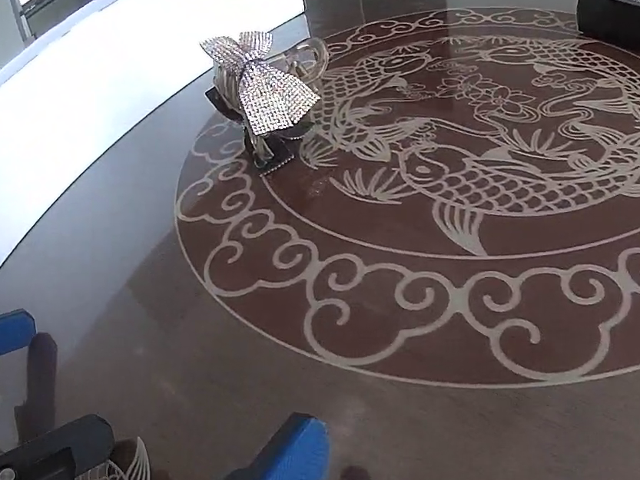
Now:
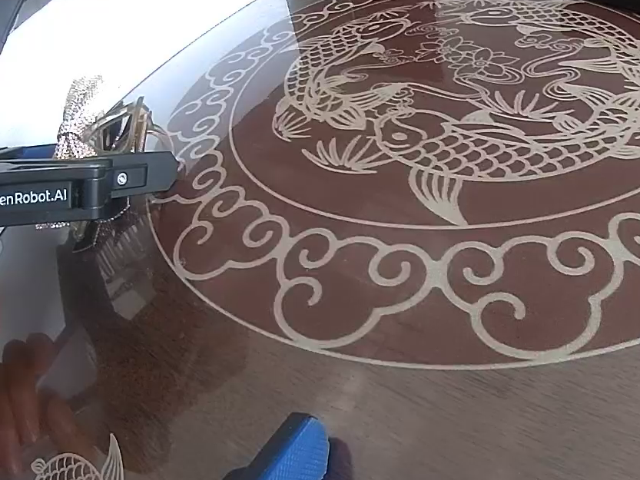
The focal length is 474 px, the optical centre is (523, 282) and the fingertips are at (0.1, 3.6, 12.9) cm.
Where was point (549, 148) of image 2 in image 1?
[563, 185]
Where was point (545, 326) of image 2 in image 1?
[559, 350]
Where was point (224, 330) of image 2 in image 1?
[256, 345]
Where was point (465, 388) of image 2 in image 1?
[484, 405]
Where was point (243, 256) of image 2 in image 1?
[273, 277]
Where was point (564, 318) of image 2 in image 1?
[576, 343]
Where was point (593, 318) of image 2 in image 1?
[602, 344]
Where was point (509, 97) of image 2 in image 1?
[527, 135]
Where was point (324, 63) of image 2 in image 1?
[349, 94]
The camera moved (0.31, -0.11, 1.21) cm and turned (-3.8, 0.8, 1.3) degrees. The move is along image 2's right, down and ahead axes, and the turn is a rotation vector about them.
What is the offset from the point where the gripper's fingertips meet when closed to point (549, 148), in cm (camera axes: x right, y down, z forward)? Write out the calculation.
Match in image 1: (563, 185)
Lens distortion: small
Corrected for the turn = (563, 185) rotated by (3.8, -0.8, -1.3) degrees = (554, 151)
Disparity in x = 554 - 549 = 5 px, too small to triangulate
Depth by eye ~ 17.9 cm
Right of the camera = (x - centre x) * depth / focal length = (549 - 523) * 17.9 / 474 = 1.0 cm
Down from the camera = (y - centre y) * depth / focal length = (148 - 282) * 17.9 / 474 = -5.1 cm
Offset = (right, down, depth) - fingertips = (1.0, -5.1, 17.9) - (0.1, 3.6, 12.9) = (0.9, -8.7, 5.0) cm
Between the fingers? no
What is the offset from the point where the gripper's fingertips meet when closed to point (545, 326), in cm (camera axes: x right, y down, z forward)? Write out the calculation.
Match in image 1: (559, 350)
Lens distortion: small
Corrected for the turn = (559, 350) rotated by (3.8, -0.8, -1.3) degrees = (553, 317)
Disparity in y = 317 - 326 = -9 px, too small to triangulate
Depth by eye ~ 13.3 cm
Right of the camera = (x - centre x) * depth / focal length = (545 - 523) * 13.3 / 474 = 0.6 cm
Down from the camera = (y - centre y) * depth / focal length = (326 - 282) * 13.3 / 474 = 1.2 cm
Offset = (right, down, depth) - fingertips = (0.6, 1.2, 13.3) - (0.1, 3.6, 12.9) = (0.5, -2.4, 0.4) cm
Between the fingers? no
